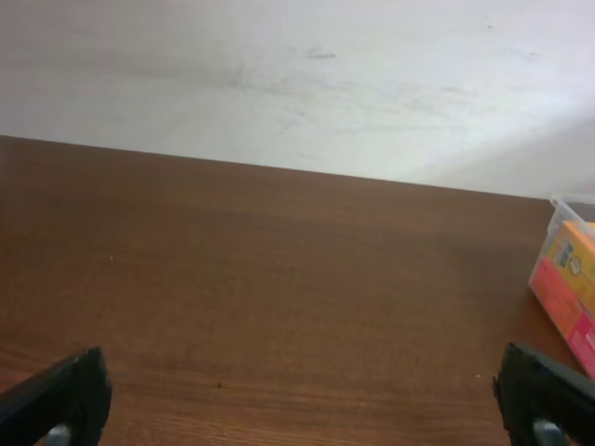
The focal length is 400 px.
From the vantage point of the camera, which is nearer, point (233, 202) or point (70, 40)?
point (233, 202)

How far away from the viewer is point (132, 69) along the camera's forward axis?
0.598 m

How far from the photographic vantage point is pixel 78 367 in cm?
8.5

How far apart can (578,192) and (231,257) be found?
0.548 meters

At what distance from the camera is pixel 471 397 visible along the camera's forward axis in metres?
0.287

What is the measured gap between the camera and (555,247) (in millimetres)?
369

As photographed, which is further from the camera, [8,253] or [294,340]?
[8,253]

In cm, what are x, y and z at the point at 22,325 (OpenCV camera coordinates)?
(-21.7, 8.1, 32.0)

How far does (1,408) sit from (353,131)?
22.88 inches

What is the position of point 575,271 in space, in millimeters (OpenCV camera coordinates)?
(242, 43, 341)

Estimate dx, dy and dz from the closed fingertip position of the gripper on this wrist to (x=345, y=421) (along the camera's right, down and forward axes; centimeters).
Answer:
(3.0, 9.7, 16.8)

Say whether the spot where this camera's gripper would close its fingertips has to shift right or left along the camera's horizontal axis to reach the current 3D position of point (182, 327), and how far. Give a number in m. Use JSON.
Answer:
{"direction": "left", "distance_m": 0.094}

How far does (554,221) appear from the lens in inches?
14.61

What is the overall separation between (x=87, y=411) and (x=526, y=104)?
2.077 feet

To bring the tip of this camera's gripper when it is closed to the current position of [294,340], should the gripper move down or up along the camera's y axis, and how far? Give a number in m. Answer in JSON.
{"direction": "down", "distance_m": 0.060}

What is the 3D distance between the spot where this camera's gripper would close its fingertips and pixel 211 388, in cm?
21.1

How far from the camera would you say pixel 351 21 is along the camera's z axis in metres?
0.532

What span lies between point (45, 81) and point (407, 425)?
681mm

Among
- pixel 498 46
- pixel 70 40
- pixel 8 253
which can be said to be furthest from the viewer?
pixel 70 40

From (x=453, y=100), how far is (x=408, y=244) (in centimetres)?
24.0

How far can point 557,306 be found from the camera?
36.5 cm

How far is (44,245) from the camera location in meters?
0.416

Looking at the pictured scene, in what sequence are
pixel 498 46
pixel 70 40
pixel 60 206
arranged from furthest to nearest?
pixel 70 40 → pixel 498 46 → pixel 60 206

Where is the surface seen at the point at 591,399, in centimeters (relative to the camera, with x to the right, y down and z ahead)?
(4.9, 3.0, 6.5)

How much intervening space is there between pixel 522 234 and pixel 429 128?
19.9cm

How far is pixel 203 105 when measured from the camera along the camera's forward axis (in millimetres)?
612

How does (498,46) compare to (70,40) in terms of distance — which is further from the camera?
(70,40)
